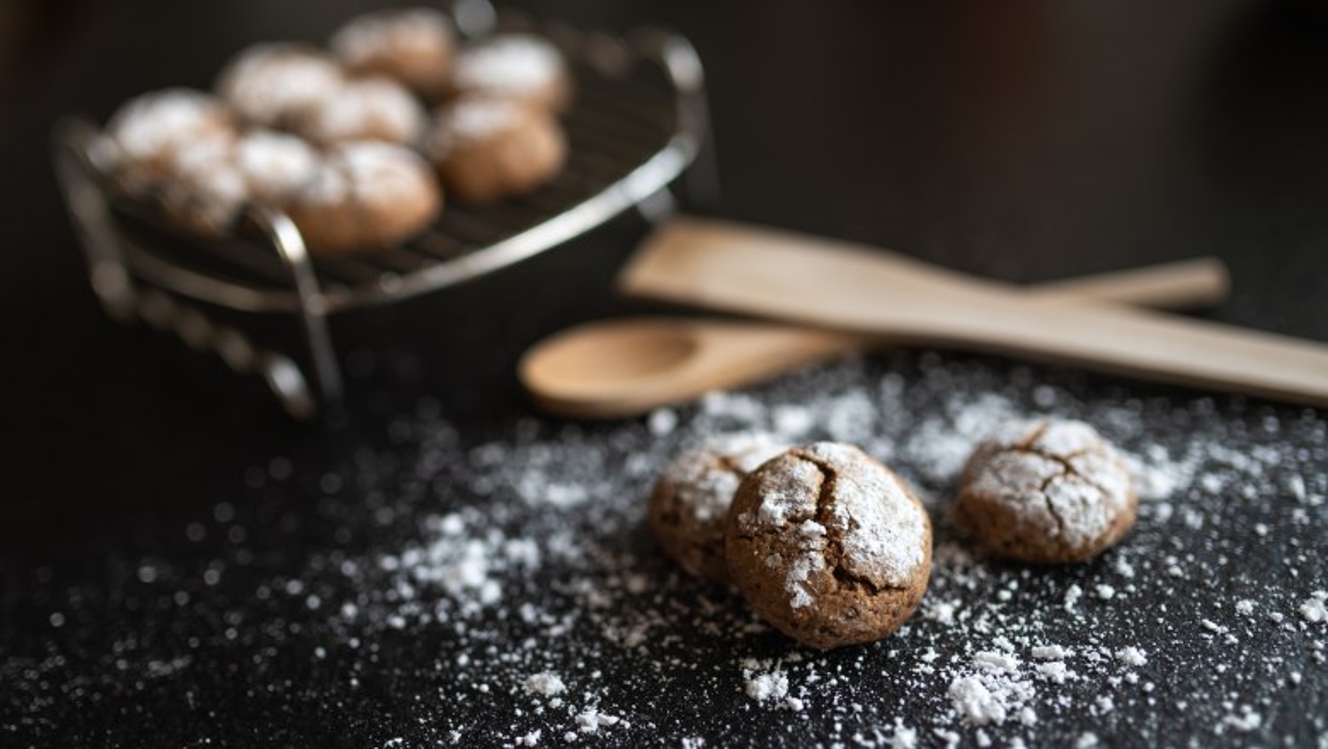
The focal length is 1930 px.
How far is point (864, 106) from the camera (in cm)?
66.7
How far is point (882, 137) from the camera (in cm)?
64.6
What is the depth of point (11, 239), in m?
0.643
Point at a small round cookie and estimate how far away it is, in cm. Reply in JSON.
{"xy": [830, 545], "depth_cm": 42.7}
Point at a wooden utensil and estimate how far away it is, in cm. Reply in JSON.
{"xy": [765, 346], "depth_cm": 52.7}
